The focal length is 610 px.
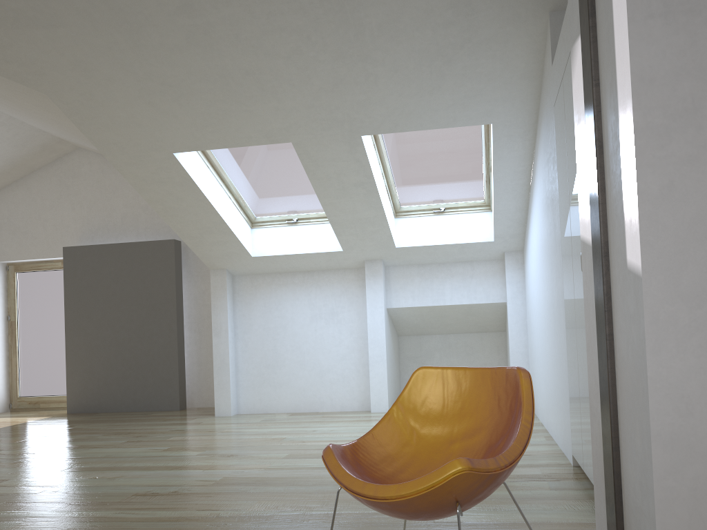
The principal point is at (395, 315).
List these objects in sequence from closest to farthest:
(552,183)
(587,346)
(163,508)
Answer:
(587,346)
(163,508)
(552,183)

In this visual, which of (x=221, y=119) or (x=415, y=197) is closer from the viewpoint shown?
(x=221, y=119)

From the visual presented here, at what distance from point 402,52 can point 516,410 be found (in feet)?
9.70

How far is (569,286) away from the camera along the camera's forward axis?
3.52 m

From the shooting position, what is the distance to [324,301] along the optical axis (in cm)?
717

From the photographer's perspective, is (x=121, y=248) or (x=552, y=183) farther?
(x=121, y=248)

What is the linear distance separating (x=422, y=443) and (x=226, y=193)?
4.65 meters

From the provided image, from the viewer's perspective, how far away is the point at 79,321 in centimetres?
820

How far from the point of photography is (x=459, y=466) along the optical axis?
1786mm

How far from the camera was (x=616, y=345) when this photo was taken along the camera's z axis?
161 centimetres

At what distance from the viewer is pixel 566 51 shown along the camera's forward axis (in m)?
3.22

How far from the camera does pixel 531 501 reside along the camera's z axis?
9.99ft

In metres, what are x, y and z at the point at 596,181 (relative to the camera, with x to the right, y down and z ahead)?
(0.55, -0.36, 1.67)

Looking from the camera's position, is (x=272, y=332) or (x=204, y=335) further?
(x=204, y=335)

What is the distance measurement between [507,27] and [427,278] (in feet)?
11.0

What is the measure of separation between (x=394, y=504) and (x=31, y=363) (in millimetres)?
8773

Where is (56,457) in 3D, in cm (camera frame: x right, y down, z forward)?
(-269, 113, 486)

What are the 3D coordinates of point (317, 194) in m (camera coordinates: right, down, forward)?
(-0.73, -1.14, 5.76)

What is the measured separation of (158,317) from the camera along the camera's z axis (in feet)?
26.4

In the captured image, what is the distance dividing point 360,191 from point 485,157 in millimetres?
1224

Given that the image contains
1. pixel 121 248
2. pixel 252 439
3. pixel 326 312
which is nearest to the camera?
pixel 252 439

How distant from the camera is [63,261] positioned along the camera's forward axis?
825cm

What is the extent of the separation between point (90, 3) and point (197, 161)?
1.89 m
